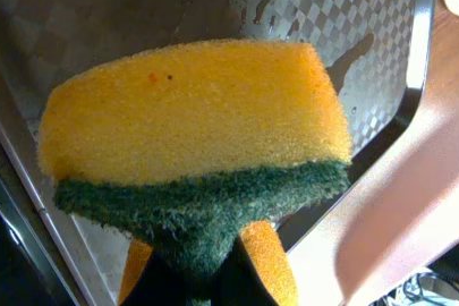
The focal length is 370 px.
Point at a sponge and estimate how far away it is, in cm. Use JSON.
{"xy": [195, 139], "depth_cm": 6.8}
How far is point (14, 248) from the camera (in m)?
0.170
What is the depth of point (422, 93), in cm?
42.2
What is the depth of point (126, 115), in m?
0.069
